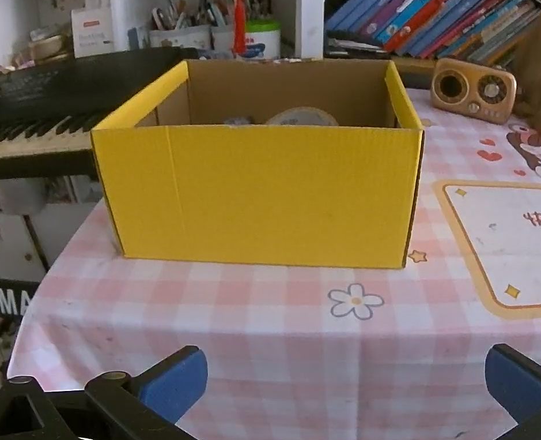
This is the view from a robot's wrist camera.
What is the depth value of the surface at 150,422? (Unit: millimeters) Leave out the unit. 76
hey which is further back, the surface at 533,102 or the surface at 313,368 surface at 533,102
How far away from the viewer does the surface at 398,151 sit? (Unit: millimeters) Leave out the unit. 270
